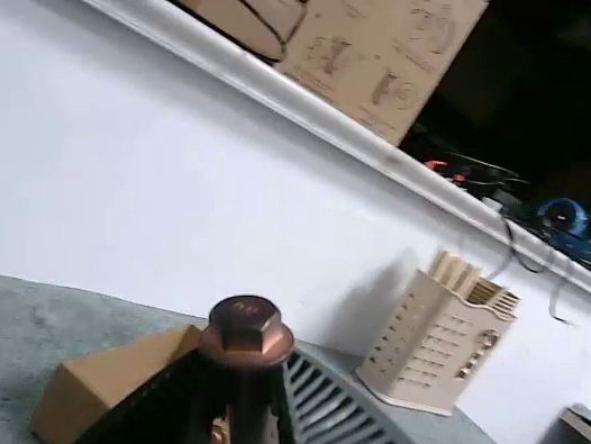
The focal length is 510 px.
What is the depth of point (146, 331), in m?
0.498
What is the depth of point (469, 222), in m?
0.683
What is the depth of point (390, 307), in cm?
72.9
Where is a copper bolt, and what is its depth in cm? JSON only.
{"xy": [245, 393], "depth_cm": 11.4}
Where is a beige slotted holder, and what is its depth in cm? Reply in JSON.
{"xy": [441, 338], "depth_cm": 61.0}
